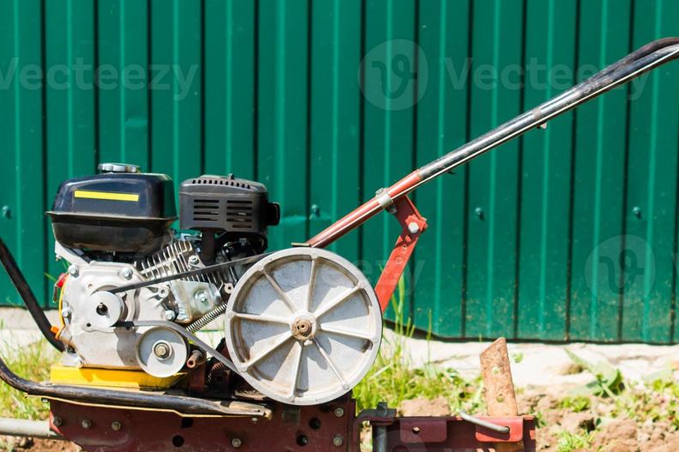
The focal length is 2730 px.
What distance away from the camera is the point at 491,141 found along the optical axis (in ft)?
22.7

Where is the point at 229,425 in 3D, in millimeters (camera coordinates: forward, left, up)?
(7089, 285, -516)

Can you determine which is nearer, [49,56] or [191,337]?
[191,337]

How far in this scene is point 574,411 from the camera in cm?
980

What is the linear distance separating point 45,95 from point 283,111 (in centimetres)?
99

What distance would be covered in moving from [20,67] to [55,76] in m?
0.14

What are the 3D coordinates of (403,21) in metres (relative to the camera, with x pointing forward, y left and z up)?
(11.16, -0.26, 0.83)

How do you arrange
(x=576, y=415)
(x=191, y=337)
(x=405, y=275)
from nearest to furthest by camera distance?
(x=191, y=337) → (x=576, y=415) → (x=405, y=275)

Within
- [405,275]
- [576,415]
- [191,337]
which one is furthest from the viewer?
[405,275]

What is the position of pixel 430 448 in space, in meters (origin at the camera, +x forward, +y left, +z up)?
(7.24, -0.24, -0.59)

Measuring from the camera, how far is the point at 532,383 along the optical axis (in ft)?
34.5

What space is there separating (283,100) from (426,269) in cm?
94

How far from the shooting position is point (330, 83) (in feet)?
37.0

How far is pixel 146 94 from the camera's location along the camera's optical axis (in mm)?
11366

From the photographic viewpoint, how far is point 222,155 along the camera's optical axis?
449 inches

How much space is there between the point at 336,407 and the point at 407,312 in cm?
450

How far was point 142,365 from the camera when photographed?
22.6 feet

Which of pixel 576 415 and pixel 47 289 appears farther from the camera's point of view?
pixel 47 289

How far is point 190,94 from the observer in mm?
11342

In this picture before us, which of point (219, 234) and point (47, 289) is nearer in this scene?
point (219, 234)

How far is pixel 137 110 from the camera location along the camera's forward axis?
11389 mm

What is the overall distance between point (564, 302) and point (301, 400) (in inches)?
186

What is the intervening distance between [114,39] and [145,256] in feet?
14.3
